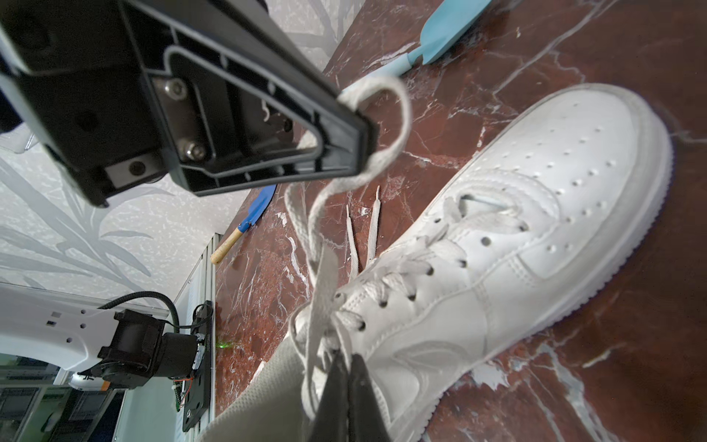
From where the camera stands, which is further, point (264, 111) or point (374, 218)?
point (374, 218)

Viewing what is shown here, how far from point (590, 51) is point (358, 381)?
24.6cm

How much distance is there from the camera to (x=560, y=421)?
12.1 cm

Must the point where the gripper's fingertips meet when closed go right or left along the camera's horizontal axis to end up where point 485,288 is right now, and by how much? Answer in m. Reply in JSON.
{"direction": "right", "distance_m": 0.062}

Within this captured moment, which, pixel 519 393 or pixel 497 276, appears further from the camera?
pixel 519 393

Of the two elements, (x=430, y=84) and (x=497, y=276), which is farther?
(x=430, y=84)

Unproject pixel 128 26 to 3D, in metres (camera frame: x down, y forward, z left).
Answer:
(-0.054, 0.073, 0.063)

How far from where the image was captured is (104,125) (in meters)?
0.084

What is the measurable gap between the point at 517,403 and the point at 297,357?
0.407ft

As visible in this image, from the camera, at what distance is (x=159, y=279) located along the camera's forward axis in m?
0.695

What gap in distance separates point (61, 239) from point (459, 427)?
2.692ft

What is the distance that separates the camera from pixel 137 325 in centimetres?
36.4

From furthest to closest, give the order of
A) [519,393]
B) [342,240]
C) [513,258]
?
[342,240] > [519,393] > [513,258]

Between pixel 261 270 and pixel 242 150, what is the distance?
33.4 cm

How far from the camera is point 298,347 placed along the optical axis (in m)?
0.120

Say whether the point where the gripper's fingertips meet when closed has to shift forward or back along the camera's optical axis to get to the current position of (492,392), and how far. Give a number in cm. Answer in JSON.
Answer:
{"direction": "forward", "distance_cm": 5.0}

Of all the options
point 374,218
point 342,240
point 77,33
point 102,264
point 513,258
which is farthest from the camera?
point 102,264

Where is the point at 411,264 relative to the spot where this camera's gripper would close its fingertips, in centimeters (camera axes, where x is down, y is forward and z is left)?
(-3.3, 1.8, -3.1)

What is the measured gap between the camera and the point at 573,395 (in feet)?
0.399

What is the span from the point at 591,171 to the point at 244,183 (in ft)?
0.463

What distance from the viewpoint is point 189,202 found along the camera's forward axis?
0.626 metres

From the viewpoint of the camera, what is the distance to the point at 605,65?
0.531 feet

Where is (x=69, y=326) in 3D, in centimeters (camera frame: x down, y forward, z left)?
(11.8, 30.1, 33.4)

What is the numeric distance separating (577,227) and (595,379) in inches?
2.96

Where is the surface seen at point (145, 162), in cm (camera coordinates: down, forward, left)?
(-2.3, 10.3, 8.2)

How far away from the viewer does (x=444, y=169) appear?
0.222 m

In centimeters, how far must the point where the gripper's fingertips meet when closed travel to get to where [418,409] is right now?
5.6
